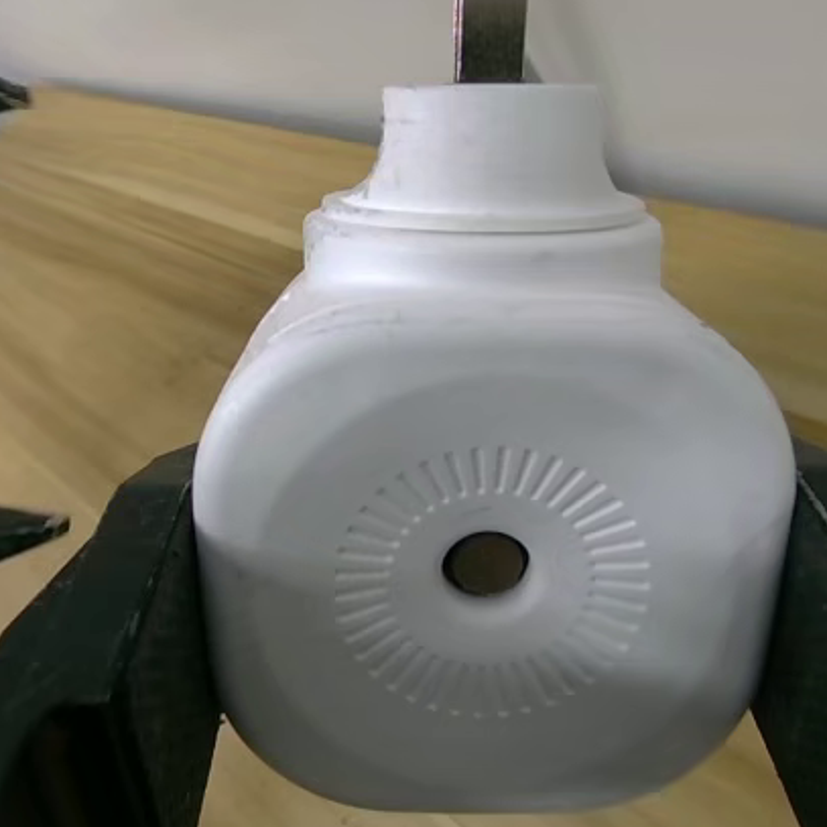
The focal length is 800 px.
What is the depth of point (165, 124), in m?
0.433
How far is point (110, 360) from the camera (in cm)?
36.6
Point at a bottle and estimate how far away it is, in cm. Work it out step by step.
Pixel: (492, 482)
Endpoints: (493, 86), (493, 809)
Size in the image = 809 - 86 = 723 px
Actual size ~ 6.9 cm
Distance = focal length * actual size / size in the image = 800 * 6.9 / 723 = 7.6 cm
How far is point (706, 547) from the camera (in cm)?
7.2
